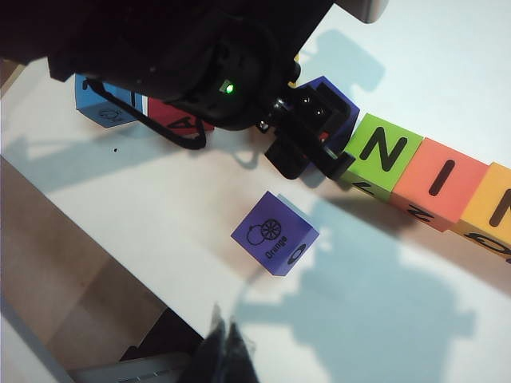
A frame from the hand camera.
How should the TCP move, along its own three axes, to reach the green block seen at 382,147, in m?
right by 0.105 meters, down by 0.045 meters, forward by 0.216 meters
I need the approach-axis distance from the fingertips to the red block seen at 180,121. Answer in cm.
about 29.9 centimeters
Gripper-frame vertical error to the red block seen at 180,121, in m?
down by 0.056 meters
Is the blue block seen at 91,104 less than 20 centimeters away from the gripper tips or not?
no
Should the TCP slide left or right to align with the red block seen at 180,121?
left
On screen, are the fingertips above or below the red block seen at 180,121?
below
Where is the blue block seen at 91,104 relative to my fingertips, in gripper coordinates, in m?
left by 0.181 meters, down by 0.046 meters, forward by 0.322 meters
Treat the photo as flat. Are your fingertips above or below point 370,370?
above
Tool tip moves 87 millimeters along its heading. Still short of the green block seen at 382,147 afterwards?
yes
